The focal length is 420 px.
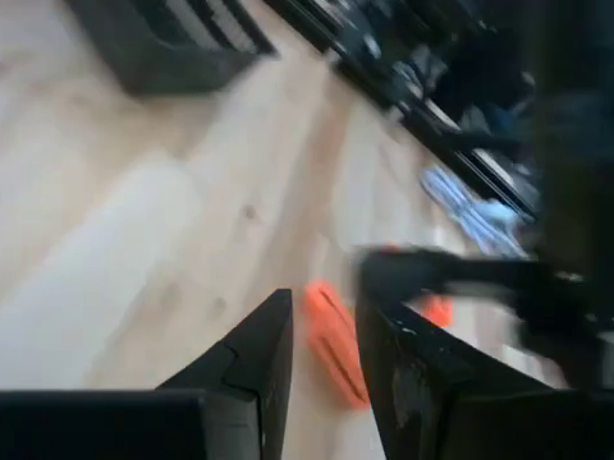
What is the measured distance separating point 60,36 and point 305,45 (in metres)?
0.302

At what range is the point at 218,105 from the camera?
0.316 metres

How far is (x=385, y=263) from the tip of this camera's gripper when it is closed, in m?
0.052

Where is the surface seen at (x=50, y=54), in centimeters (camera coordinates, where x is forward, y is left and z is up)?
(23.6, 15.1, 10.3)

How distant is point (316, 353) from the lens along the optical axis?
0.243 m

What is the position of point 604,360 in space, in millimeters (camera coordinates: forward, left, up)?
(131, -92, -41)

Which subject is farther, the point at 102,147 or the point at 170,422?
the point at 102,147

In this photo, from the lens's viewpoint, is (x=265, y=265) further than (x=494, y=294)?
Yes

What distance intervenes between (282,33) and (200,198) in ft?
0.986

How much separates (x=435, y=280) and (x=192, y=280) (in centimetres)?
12.4

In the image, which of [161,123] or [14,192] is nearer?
[14,192]

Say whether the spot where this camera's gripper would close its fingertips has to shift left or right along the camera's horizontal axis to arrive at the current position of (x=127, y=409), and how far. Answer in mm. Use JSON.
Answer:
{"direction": "left", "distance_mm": 21}

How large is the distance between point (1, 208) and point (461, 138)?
0.524m

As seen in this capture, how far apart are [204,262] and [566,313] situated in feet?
0.549

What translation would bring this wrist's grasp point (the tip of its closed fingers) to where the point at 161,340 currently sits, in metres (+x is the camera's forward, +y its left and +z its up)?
(0.077, 0.073, -0.031)

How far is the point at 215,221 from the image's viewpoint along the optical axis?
0.817 ft

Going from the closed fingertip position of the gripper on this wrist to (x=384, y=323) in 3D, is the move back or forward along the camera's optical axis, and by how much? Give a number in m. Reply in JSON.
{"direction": "back", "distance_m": 0.027}

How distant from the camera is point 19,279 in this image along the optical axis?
163 mm

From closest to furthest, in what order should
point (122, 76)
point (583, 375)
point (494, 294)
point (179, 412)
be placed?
point (179, 412) < point (583, 375) < point (494, 294) < point (122, 76)

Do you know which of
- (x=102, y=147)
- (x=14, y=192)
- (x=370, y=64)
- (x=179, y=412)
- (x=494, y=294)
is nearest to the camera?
(x=179, y=412)

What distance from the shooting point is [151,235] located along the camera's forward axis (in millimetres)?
214

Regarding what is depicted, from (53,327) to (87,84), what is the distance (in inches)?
6.01

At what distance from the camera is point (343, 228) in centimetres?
33.3

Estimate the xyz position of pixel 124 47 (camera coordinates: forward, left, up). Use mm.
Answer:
(238, 107, 107)

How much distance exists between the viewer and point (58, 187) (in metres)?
0.195

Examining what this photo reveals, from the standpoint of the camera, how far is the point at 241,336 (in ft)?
0.244

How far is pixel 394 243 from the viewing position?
37.2cm
